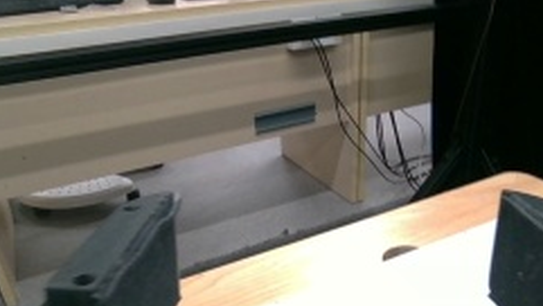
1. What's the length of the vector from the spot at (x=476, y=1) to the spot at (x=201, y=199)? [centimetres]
I get 115.3 centimetres.
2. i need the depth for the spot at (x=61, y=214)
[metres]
Maybe 1.804 metres.
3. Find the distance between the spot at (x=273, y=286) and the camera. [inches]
The spot at (x=273, y=286) sits about 16.7 inches away.
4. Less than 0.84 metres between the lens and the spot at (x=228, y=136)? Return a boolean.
false
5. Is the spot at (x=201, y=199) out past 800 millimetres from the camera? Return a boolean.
true
